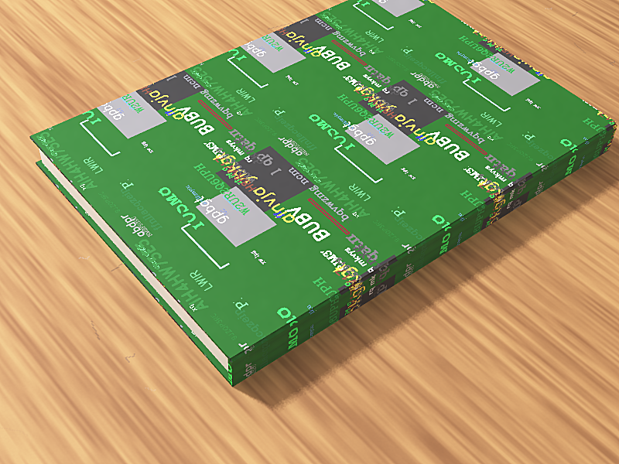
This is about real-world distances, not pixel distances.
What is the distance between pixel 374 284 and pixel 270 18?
172mm

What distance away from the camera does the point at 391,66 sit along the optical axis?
1.285 ft

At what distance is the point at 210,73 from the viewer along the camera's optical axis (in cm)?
38.3

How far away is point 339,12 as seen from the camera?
16.43 inches

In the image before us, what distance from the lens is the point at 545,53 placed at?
1.400 ft

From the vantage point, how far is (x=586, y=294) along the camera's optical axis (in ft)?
1.079

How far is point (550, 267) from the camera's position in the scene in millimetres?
337

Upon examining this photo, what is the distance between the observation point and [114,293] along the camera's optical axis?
0.320 meters

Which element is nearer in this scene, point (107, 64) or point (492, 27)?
point (107, 64)

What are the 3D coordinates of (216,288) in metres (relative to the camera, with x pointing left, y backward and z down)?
(0.030, -0.305, 0.018)

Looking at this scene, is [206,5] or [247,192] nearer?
[247,192]

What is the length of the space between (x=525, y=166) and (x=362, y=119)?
65mm

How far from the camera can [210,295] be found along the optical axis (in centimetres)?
30.3

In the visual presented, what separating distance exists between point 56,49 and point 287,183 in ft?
0.466

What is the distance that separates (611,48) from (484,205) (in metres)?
0.142

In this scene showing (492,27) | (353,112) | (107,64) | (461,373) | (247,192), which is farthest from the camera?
(492,27)

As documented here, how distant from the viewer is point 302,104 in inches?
14.65

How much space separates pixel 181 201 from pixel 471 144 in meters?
0.113

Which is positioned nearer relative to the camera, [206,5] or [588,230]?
[588,230]

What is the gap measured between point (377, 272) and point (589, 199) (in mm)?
102

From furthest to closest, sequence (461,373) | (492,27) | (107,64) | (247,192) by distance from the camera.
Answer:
(492,27) → (107,64) → (247,192) → (461,373)

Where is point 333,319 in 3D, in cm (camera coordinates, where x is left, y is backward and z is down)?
(-0.8, -31.3, 2.9)

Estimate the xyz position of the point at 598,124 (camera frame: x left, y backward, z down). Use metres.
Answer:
(-0.114, -0.371, -0.042)
